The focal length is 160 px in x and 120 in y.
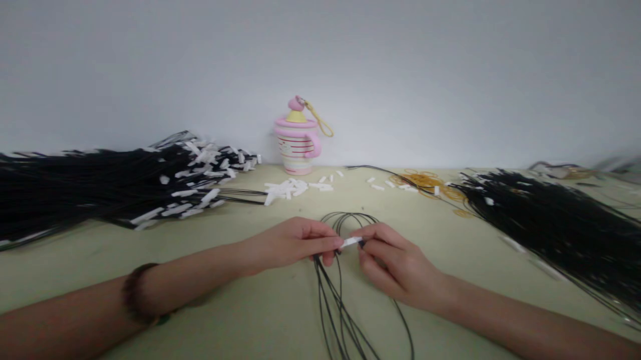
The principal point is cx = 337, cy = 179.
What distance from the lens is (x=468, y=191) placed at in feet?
1.36

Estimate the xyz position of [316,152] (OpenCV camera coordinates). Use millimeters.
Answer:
(-43, -73, 327)

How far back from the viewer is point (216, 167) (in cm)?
36.0

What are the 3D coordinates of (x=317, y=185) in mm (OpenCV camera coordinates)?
(-48, 18, 371)

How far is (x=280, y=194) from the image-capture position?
0.32 meters

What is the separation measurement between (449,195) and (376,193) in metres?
0.19

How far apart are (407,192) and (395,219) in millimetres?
124

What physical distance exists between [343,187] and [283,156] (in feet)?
0.57

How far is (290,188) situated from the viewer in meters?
0.35

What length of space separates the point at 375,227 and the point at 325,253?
0.07 m

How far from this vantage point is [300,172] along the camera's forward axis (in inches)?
16.02

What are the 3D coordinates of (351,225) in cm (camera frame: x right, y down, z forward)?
(2.4, 10.5, 26.9)

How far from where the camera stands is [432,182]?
448 millimetres

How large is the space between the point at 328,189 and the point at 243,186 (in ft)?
0.59

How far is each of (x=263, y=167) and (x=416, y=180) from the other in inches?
17.08

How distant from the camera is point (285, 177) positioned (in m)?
0.39

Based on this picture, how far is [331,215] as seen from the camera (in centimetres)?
28.8

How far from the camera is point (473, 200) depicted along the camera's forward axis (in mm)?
379
